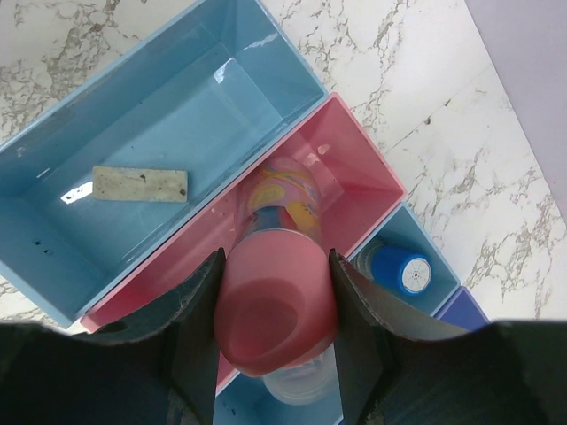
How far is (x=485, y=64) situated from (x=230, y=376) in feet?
1.081

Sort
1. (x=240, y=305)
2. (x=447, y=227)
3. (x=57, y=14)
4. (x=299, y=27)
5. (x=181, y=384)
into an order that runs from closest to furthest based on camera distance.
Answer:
(x=181, y=384) < (x=240, y=305) < (x=57, y=14) < (x=299, y=27) < (x=447, y=227)

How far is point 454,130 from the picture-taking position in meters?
0.303

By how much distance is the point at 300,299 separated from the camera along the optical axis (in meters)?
0.107

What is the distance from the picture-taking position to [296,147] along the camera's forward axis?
0.827ft

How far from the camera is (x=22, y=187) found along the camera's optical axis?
0.192 m

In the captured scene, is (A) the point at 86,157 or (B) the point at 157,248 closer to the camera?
(B) the point at 157,248

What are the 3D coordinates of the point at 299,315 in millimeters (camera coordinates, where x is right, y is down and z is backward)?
(6, 31, -106)

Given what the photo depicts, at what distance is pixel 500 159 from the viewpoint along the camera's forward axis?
32.3 centimetres

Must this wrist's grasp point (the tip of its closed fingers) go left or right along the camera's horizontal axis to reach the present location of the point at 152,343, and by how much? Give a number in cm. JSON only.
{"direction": "left", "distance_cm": 2.1}

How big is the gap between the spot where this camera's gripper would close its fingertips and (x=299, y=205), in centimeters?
3.3

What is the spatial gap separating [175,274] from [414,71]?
0.807ft

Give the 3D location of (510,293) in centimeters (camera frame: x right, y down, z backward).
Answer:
(22.8, 8.0, -34.1)

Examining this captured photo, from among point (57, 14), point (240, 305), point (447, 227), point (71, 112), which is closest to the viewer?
point (240, 305)

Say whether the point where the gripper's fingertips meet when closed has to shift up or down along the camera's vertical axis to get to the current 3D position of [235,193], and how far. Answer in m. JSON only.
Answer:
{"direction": "up", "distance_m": 0.034}

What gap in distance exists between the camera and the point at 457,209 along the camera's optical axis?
311 mm

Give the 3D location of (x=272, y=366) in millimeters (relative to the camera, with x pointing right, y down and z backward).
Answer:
(-3, 48, -108)

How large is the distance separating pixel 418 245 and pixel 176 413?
7.36 inches

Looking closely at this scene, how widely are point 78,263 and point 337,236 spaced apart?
0.506ft

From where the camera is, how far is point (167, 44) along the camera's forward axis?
17.2cm

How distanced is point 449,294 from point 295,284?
15.5cm

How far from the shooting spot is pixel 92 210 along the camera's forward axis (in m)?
0.214

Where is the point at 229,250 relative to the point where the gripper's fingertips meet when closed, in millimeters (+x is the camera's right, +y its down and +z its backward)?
(-35, 5, -93)

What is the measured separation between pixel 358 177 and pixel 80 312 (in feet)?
0.577

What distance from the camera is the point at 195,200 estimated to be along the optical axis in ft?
0.752

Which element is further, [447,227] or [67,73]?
[447,227]

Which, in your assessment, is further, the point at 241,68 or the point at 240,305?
the point at 241,68
